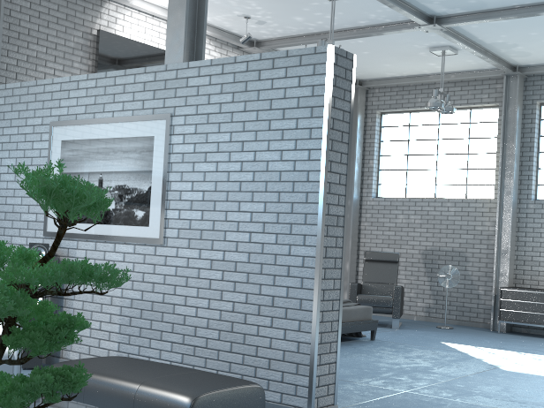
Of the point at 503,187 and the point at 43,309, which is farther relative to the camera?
the point at 503,187

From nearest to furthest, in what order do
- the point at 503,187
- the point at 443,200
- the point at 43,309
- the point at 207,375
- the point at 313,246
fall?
the point at 43,309 < the point at 207,375 < the point at 313,246 < the point at 503,187 < the point at 443,200

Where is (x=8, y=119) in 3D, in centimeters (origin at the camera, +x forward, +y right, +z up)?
(743, -245, 78)

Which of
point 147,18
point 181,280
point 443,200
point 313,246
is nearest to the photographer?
point 313,246

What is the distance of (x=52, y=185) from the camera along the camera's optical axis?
6.09 feet

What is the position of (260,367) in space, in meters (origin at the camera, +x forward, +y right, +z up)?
(5.40, -0.08, -1.14)

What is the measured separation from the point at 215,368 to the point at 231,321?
0.38m

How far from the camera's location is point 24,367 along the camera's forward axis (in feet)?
21.3

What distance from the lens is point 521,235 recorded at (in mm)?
11730

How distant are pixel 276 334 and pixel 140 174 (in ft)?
5.91

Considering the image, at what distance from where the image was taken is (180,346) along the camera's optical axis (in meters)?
5.88

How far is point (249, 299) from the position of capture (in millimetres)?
5504

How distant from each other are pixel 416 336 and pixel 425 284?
2349 millimetres

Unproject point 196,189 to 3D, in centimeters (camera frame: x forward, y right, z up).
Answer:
(589, -56, 11)

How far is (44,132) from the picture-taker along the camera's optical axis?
23.2ft

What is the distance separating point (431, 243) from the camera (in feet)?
41.5

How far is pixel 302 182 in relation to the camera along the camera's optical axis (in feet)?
17.4

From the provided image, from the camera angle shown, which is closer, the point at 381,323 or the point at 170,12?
the point at 170,12

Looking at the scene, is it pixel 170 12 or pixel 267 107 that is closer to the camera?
pixel 267 107

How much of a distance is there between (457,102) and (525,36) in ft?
8.30

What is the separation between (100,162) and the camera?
21.5 ft

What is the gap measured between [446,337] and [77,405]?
7306 mm

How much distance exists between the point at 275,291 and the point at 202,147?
1.27 metres
